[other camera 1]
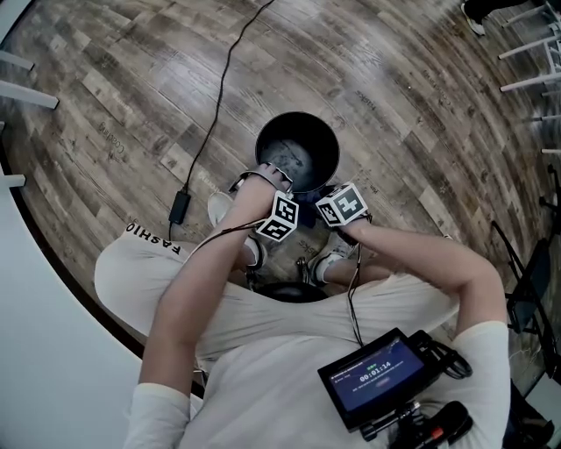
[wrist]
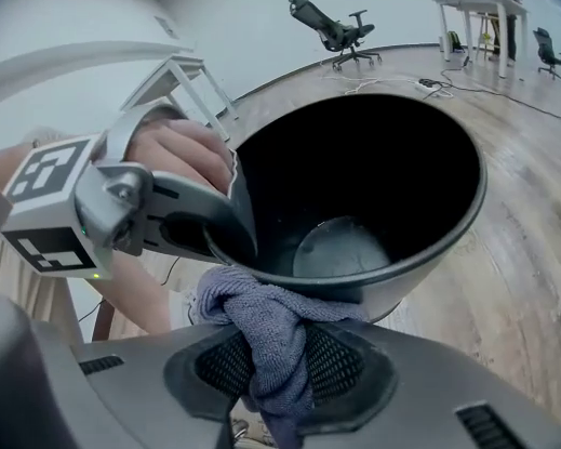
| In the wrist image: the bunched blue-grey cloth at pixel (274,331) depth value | 5.8 cm |
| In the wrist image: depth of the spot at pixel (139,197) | 7.6 cm |
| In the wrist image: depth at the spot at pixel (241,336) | 5.9 cm |
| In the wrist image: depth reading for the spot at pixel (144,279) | 23.6 cm |
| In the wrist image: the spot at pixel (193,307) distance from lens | 26.1 cm |
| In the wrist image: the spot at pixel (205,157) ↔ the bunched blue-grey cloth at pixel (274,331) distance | 11.6 cm |
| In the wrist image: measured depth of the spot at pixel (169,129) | 9.6 cm |
